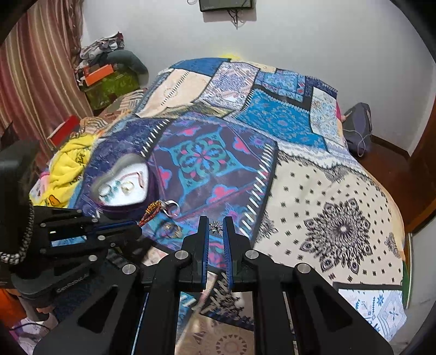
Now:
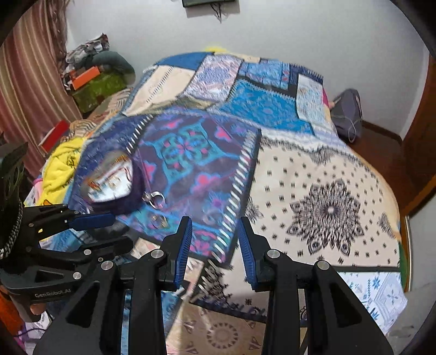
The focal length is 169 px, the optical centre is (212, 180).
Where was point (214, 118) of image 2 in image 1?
[232, 128]
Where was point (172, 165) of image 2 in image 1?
[188, 174]
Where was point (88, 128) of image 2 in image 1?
[98, 125]
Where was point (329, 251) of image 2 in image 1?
[340, 269]
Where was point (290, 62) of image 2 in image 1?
[305, 74]
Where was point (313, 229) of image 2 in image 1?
[326, 247]
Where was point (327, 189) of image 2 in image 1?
[340, 208]
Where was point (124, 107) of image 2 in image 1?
[137, 108]
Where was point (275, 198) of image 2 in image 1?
[290, 214]
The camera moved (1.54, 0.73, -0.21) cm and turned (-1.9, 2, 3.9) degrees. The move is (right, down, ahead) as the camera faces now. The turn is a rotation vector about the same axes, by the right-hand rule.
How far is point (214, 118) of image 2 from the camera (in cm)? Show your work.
Match in image 1: (232, 128)
Lens distortion: small
Without the rotation = (232, 128) rotated by (1.9, -2, -3.9) degrees = (222, 121)
Shift in x = 222 − 214 = 8 px, too small to triangulate
Depth ≈ 29.5 cm
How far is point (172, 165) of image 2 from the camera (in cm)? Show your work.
Match in image 1: (188, 174)
Lens distortion: small
Without the rotation = (188, 174) rotated by (1.9, -2, -3.9) degrees = (181, 170)
Shift in x = 181 − 172 = 9 px, too small to triangulate
Depth ≈ 23.9 cm
